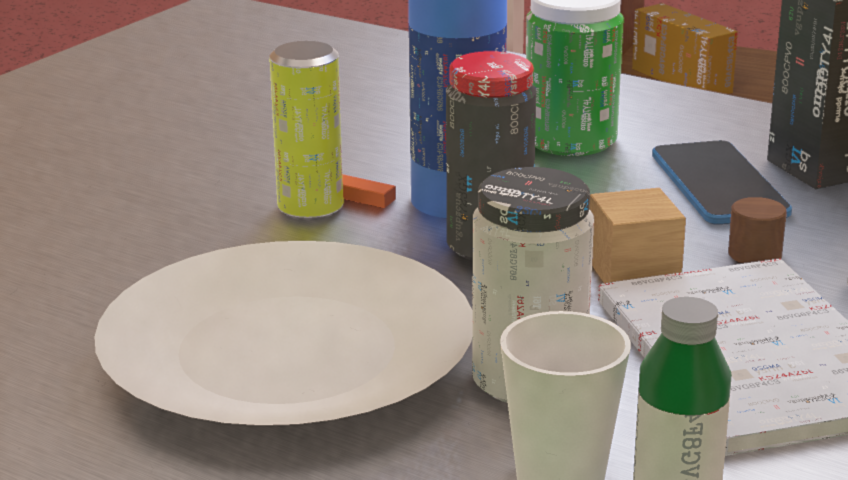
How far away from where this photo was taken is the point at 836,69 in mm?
1266

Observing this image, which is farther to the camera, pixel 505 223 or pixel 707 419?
pixel 505 223

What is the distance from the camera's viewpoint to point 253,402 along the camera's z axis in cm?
101.0

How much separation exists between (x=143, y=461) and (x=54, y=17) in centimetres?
303.1

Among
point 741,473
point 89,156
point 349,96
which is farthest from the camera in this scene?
point 349,96

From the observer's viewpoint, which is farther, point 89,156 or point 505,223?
point 89,156

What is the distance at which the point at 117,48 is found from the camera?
1.642 metres

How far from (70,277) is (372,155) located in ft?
1.031

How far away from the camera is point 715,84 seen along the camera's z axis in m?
2.396

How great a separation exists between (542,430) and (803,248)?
403mm

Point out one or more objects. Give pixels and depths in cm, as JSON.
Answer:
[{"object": "block", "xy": [368, 191], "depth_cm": 128.3}, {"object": "jar", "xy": [526, 258], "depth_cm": 95.9}]

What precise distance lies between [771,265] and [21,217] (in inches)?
23.10

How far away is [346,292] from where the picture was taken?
44.77 inches

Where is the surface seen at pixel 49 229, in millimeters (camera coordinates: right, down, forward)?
(-294, -8, 1252)

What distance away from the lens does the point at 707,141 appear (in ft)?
4.535

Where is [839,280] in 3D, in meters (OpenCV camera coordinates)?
(0.303, 0.030, 1.163)

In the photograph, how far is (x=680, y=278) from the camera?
1.139 meters

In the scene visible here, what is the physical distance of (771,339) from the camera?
3.473ft
